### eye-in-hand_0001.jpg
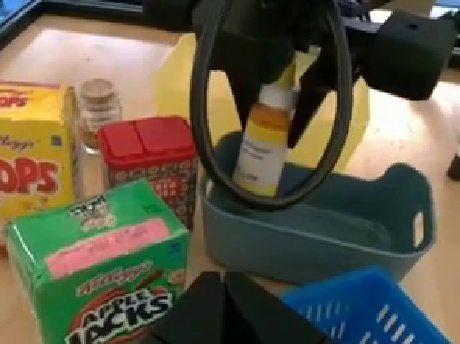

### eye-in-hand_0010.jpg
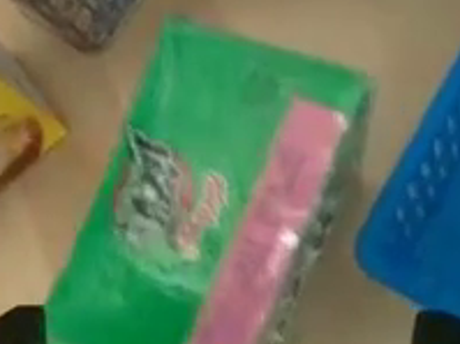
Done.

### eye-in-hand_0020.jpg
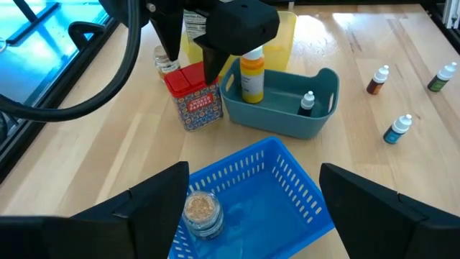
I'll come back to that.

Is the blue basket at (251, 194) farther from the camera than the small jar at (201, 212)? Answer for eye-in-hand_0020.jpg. Yep
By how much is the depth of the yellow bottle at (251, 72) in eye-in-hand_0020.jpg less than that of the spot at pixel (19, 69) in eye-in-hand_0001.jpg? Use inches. 9.5
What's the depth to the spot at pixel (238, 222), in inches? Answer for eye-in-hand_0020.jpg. 10.5
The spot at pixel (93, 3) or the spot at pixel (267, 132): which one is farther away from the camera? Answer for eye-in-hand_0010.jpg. spot at pixel (93, 3)
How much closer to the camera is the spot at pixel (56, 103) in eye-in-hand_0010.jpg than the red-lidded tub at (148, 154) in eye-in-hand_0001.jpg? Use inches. 2.0
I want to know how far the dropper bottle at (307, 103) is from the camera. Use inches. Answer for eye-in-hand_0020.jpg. 12.8
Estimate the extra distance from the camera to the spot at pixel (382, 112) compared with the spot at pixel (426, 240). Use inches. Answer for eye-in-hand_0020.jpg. 11.8
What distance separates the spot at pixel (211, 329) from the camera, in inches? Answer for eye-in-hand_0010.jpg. 5.2
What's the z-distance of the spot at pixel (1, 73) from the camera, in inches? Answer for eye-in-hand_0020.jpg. 73.9
